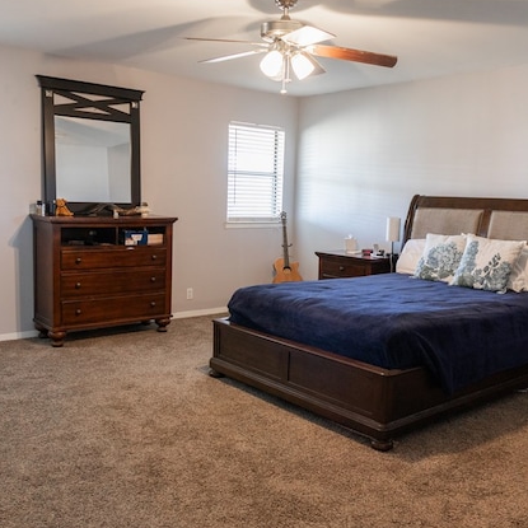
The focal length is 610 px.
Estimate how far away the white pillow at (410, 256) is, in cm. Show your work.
Edges: (417, 238), (403, 274)
True size: about 32.8 cm
Size in pixels = sqrt((417 - 403)^2 + (274 - 238)^2) = 39 px
Depth = focal length * true size / size in pixels = 610 * 32.8 / 39 = 513.0 cm
